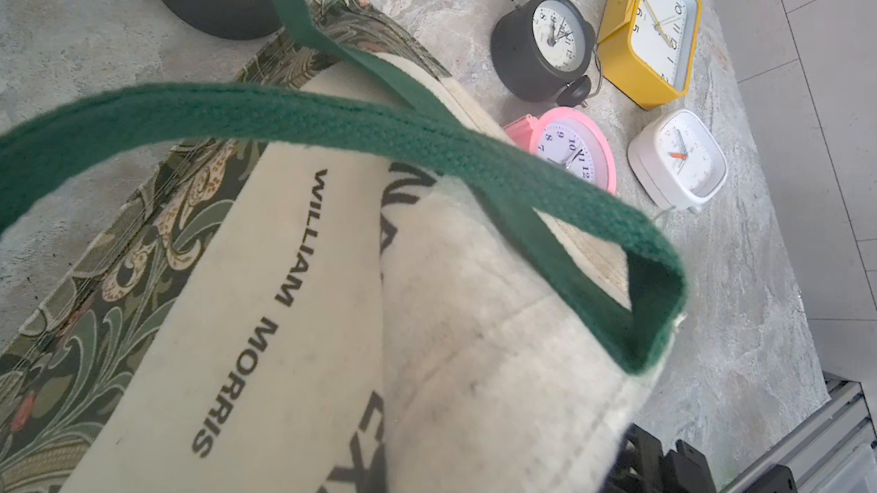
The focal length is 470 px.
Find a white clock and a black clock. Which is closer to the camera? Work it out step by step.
White clock: pixel (676, 160), depth ≈ 51.7 cm
Black clock: pixel (541, 46), depth ≈ 44.0 cm
Comparison: 44.0 < 51.7
Closer: black clock
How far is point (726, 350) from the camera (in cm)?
52.5
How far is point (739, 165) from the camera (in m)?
0.606
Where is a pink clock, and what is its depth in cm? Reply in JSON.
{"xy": [560, 137], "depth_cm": 44.0}
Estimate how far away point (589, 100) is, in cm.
49.9
